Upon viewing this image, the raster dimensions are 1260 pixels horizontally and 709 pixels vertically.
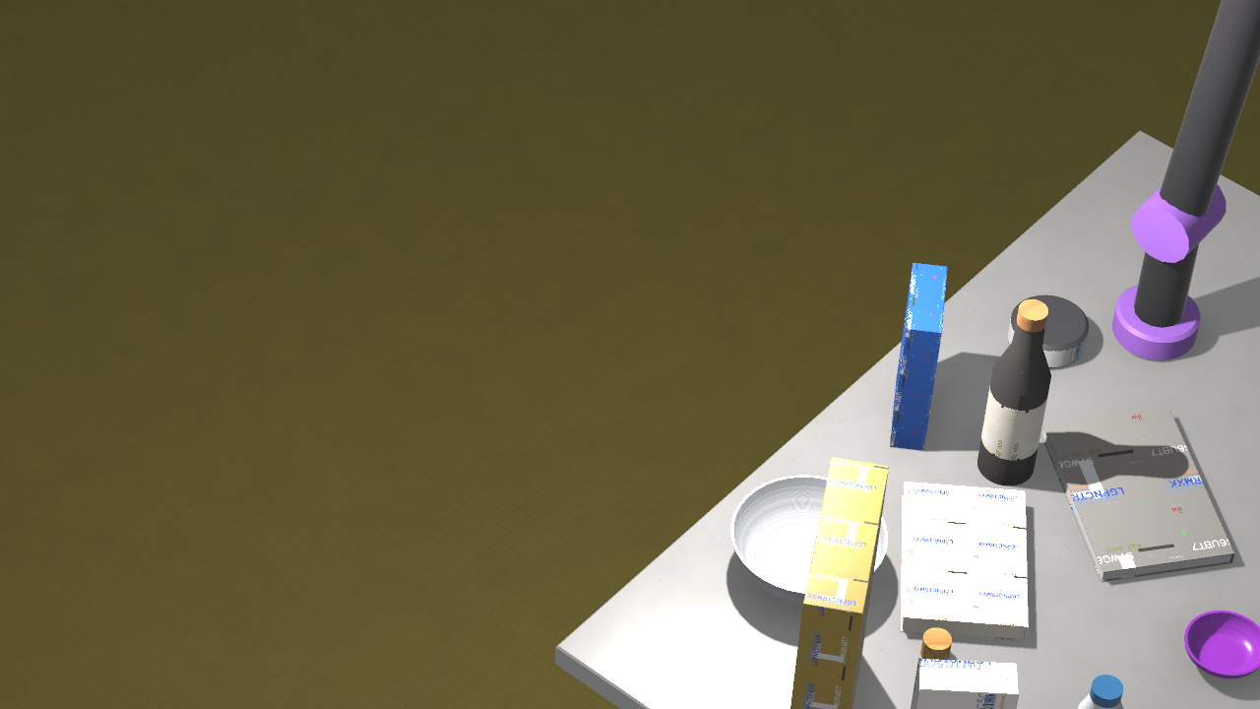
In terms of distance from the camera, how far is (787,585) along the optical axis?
136.58 inches

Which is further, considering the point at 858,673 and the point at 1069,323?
the point at 1069,323

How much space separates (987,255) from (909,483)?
4.805 ft

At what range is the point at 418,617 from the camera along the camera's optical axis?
14.589ft

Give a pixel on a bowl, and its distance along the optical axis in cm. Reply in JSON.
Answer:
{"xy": [1224, 644], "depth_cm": 344.0}

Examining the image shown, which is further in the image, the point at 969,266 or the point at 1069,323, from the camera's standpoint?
the point at 969,266

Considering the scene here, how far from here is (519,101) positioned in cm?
515.9

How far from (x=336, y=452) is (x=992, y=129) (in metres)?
1.18

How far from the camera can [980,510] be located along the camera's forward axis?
352.7 centimetres

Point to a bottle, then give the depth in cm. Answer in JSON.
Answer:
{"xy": [1017, 402], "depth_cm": 349.3}

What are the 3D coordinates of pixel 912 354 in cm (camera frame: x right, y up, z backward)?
(28.9, 0.1, -351.2)

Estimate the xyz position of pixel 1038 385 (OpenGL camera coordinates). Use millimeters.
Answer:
(415, -32, -3484)

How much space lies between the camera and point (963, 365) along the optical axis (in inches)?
145.81

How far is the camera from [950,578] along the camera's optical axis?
346.0 cm

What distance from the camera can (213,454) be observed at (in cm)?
463.1

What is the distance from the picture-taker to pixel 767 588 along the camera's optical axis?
3.42 metres

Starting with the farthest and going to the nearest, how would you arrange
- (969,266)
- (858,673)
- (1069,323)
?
(969,266) > (1069,323) > (858,673)

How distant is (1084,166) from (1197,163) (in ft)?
5.20

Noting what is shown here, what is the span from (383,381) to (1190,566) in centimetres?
154.2
